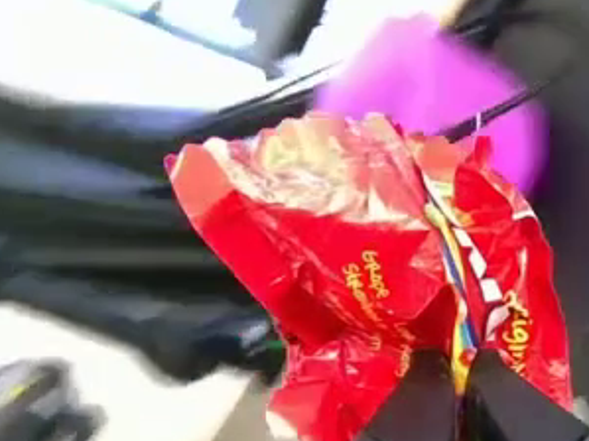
Is the point at (36, 195) further back in the scene than the red candy at (375, 290)?
Yes.
please estimate depth for the point at (412, 62)
41.3 centimeters.
How far away from the viewer does the point at (123, 197) sit?
87.0 centimeters.
Assess if the point at (152, 81) is at a larger distance from the camera than the point at (576, 87).
Yes.
Which is at a greater distance from the camera, the point at (406, 26) or the point at (383, 205)?
The point at (406, 26).
